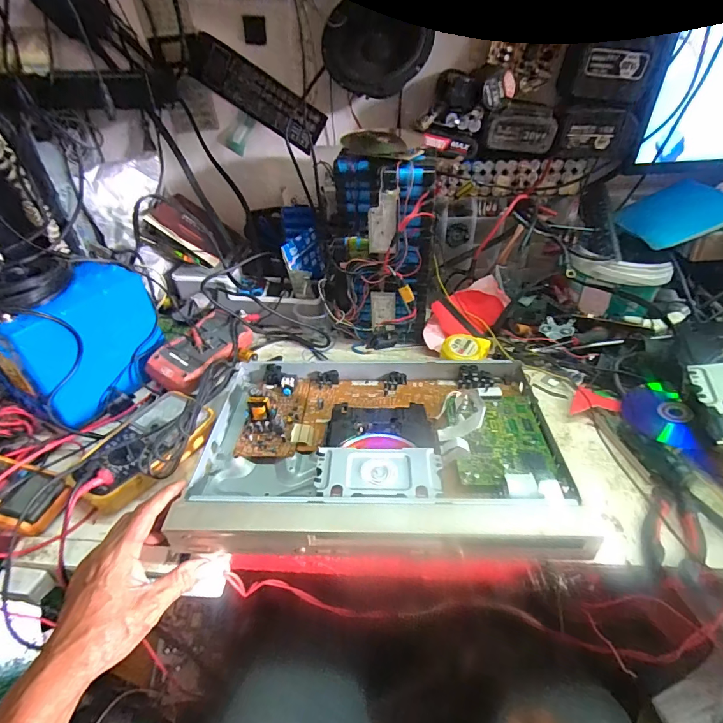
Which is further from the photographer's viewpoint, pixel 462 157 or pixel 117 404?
pixel 462 157

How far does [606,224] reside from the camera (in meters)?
0.641

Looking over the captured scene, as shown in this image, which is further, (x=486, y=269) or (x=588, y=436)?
(x=486, y=269)

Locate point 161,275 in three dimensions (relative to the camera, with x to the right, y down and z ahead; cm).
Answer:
(-35.9, -15.4, 72.4)

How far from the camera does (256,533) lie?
0.403 m

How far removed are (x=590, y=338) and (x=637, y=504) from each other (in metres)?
0.250

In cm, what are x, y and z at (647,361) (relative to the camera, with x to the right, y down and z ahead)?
(39.4, 0.0, 55.6)

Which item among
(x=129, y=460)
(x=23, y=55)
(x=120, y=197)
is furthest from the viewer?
(x=120, y=197)

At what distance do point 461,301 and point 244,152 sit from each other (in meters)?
0.477

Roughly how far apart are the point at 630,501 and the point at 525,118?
55.9 centimetres

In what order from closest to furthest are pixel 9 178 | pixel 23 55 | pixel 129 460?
pixel 129 460 < pixel 23 55 < pixel 9 178

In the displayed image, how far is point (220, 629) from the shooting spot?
2.359 ft

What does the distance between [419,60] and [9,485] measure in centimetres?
73.2

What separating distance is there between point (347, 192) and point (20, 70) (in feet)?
1.484

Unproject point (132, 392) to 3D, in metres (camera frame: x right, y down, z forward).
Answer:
(-0.348, 0.047, 0.614)

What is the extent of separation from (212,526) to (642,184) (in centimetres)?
79.7

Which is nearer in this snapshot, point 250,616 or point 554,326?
point 554,326

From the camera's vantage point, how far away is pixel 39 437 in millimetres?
554

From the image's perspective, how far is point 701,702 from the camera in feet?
1.527

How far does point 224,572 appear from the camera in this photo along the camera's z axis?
43.3cm

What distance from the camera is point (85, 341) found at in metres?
0.542

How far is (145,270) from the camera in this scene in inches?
27.87

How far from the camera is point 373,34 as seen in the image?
1.909ft
